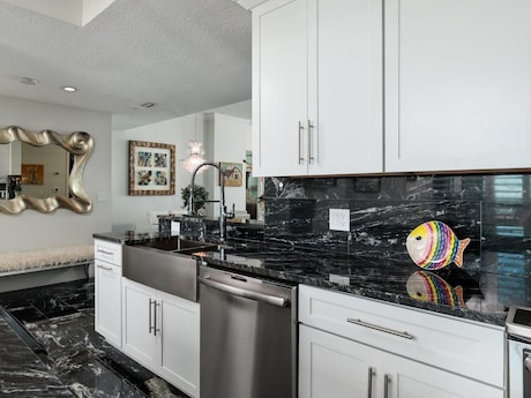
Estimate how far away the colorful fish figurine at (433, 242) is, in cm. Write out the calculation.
Endpoints: (405, 241), (470, 241)
True span: about 28.6 cm
Span in pixels = 470 - 405 = 65 px
Focal length: about 360 px
Distance from the camera = focal length * true span / span in pixels = 360 * 28.6 / 65 = 158.4 cm
